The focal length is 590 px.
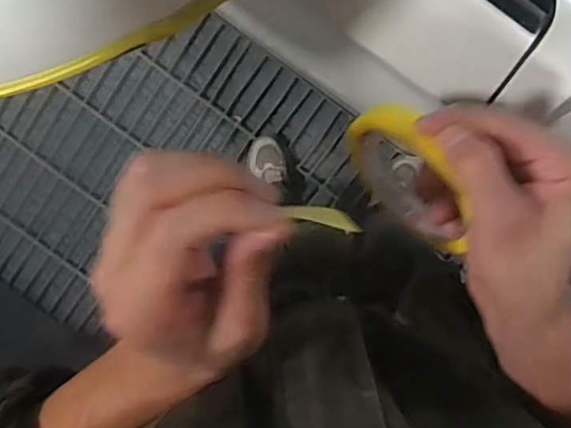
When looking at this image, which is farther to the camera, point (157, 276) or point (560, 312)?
point (560, 312)

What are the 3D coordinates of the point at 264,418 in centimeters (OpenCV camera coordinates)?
(-1.0, 10.6, 31.2)

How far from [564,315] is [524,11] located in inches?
6.17

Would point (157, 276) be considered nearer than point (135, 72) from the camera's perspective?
Yes

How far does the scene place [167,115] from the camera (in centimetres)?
146.5

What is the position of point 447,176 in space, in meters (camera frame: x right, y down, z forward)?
(0.080, -0.019, 0.284)

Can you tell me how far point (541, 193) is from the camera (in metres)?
0.272

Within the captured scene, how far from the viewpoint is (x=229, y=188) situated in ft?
0.733

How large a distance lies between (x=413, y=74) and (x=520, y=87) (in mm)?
69

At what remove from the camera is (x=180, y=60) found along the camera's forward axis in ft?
4.652

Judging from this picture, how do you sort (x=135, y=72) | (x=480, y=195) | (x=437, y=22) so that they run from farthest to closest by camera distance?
(x=135, y=72)
(x=437, y=22)
(x=480, y=195)

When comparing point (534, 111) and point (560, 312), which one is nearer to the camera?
point (560, 312)

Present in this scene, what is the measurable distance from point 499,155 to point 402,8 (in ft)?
0.405

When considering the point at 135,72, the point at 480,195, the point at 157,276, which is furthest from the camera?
the point at 135,72

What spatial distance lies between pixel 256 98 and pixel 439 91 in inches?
41.96

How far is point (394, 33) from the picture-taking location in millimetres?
359

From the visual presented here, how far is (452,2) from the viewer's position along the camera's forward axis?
321 mm

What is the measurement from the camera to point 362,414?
29.6 centimetres

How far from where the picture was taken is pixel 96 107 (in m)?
1.479

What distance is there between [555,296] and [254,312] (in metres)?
0.150

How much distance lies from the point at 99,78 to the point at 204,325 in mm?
1338

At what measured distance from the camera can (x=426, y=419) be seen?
0.329 metres

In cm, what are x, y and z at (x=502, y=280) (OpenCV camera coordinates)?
(10.4, 3.1, 27.8)
